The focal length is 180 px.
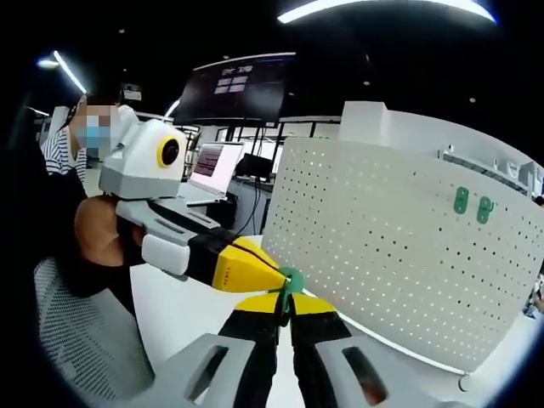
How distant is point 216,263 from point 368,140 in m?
2.918

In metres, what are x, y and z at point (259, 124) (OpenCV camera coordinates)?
(-0.076, -0.300, 0.593)

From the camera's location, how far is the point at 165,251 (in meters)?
0.088

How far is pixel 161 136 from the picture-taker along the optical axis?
10.6 centimetres

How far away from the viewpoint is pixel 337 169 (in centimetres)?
36.1

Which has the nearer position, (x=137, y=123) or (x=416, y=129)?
(x=137, y=123)

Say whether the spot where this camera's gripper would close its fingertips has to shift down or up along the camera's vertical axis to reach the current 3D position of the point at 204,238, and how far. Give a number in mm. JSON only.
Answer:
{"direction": "up", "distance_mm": 35}

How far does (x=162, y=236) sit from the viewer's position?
0.089 meters

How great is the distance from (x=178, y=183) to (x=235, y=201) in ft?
8.532

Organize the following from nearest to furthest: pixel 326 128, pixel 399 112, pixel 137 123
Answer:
1. pixel 137 123
2. pixel 399 112
3. pixel 326 128

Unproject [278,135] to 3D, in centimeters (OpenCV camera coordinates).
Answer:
(-6.8, -203.3, 475.9)

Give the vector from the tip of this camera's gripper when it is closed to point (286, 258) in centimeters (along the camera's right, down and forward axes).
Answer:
(0.5, 7.7, 33.3)

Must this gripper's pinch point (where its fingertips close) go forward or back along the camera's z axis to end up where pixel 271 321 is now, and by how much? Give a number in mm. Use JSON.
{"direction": "back", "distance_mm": 60}

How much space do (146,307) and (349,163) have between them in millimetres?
485

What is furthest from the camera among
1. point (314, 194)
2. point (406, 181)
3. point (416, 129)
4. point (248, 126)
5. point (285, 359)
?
point (416, 129)

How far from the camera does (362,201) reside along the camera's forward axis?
321 millimetres

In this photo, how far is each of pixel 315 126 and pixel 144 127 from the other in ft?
14.296

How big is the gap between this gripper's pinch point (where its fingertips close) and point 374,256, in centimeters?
24.0

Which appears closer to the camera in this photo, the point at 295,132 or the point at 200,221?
the point at 200,221

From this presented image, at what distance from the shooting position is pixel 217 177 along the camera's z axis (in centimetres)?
74.8

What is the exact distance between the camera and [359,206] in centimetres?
32.5

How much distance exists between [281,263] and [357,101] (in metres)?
3.152

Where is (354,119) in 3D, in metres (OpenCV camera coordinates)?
(1.237, -1.486, 2.572)

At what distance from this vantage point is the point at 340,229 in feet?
1.166

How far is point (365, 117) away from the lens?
2434mm

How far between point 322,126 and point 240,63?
3597 millimetres

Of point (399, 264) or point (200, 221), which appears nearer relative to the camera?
point (200, 221)
